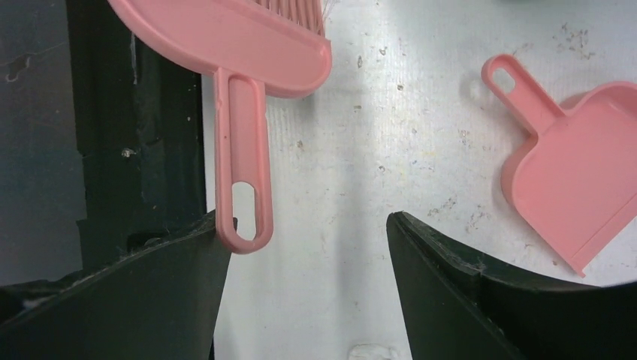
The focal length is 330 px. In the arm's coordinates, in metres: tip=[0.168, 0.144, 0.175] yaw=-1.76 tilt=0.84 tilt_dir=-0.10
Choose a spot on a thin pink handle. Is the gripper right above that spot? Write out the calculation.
Thin pink handle: at (242, 153)
Where the gripper would land: (328, 192)
Gap right in the picture ≈ -0.026 m
Gap up in the picture ≈ 0.030 m
Picture right, in the arm's axes = (cos(yaw), sin(yaw)) = (cos(-1.76), sin(-1.76)) = (-0.188, -0.982)
Picture up, in the arm's axes = (-sin(yaw), cos(yaw)) = (0.982, -0.188)
Move = gap right · picture right + gap up · picture up = -0.026 · (-0.188, -0.982) + 0.030 · (0.982, -0.188) = (0.034, 0.020) m
New position = tip + move = (0.168, 0.144) + (0.034, 0.020) = (0.202, 0.164) m
Length of the move = √(0.034² + 0.020²) = 0.039 m
Lined up (within 0.02 m)? 0.039 ≥ 0.02, so no
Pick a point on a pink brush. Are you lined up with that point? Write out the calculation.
Pink brush: at (233, 39)
Where the gripper would land: (328, 192)
Gap right in the picture ≈ -0.037 m
Gap up in the picture ≈ 0.085 m
Picture right, in the arm's axes = (cos(yaw), sin(yaw)) = (cos(-1.76), sin(-1.76)) = (-0.188, -0.982)
Picture up, in the arm's axes = (-sin(yaw), cos(yaw)) = (0.982, -0.188)
Move = gap right · picture right + gap up · picture up = -0.037 · (-0.188, -0.982) + 0.085 · (0.982, -0.188) = (0.090, 0.020) m
New position = tip + move = (0.168, 0.144) + (0.090, 0.020) = (0.258, 0.164) m
Length of the move = √(0.090² + 0.020²) = 0.092 m
Lined up (within 0.02 m)? 0.092 ≥ 0.02, so no
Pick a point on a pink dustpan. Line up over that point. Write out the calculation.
Pink dustpan: at (569, 172)
Where the gripper would land: (328, 192)
Gap right in the picture ≈ 0.222 m
Gap up in the picture ≈ 0.021 m
Picture right, in the arm's axes = (cos(yaw), sin(yaw)) = (cos(-1.76), sin(-1.76)) = (-0.188, -0.982)
Picture up, in the arm's axes = (-sin(yaw), cos(yaw)) = (0.982, -0.188)
Move = gap right · picture right + gap up · picture up = 0.222 · (-0.188, -0.982) + 0.021 · (0.982, -0.188) = (-0.021, -0.222) m
New position = tip + move = (0.168, 0.144) + (-0.021, -0.222) = (0.147, -0.078) m
Length of the move = √((-0.021)² + (-0.222)²) = 0.223 m
Lined up before the move (within 0.02 m)? 0.223 ≥ 0.02, so no
